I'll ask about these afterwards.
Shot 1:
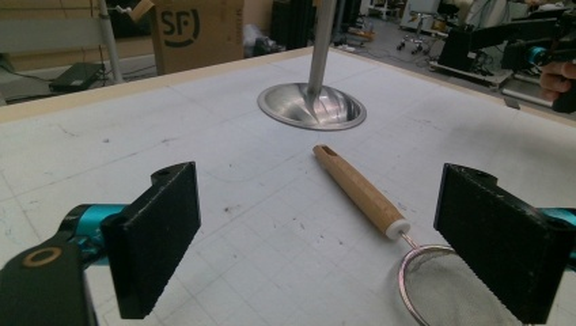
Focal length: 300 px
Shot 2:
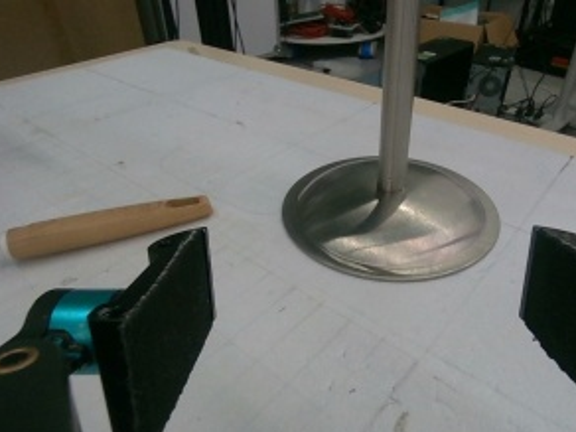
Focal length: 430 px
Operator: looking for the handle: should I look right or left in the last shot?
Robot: left
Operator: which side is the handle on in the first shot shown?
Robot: right
